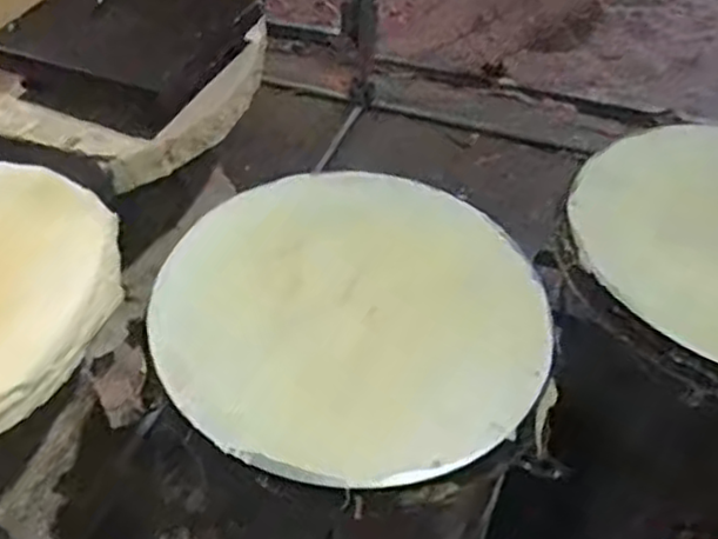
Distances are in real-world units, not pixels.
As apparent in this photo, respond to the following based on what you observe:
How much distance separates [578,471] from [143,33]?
0.880 meters

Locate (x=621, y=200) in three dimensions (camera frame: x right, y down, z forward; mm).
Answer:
(306, -84, 988)

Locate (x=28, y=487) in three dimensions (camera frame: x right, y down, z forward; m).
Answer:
(-0.403, 0.266, 0.957)

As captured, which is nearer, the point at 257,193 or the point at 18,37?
the point at 257,193

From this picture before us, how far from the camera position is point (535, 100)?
2.662 m

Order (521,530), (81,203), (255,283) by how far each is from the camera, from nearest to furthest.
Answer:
(255,283) < (81,203) < (521,530)

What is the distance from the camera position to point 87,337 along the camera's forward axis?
0.760 metres

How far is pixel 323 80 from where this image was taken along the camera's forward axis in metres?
2.634

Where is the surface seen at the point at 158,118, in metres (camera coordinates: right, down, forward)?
(-0.306, -0.230, 1.176)

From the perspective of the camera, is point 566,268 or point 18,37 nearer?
point 566,268

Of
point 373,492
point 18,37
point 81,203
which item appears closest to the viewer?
point 373,492

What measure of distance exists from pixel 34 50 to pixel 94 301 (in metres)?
0.598

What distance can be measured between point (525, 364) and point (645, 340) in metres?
0.135

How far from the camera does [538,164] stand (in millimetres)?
2518

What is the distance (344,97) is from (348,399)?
1.975 meters

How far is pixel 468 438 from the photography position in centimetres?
74.7

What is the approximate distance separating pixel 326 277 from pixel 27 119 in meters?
0.643

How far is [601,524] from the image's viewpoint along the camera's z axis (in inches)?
40.57

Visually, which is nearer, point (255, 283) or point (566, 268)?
point (255, 283)

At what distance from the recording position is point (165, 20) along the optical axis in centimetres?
124.3

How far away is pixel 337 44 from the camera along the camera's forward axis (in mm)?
2851

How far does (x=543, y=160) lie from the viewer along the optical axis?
2514mm

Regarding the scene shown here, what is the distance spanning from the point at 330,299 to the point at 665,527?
0.499 metres
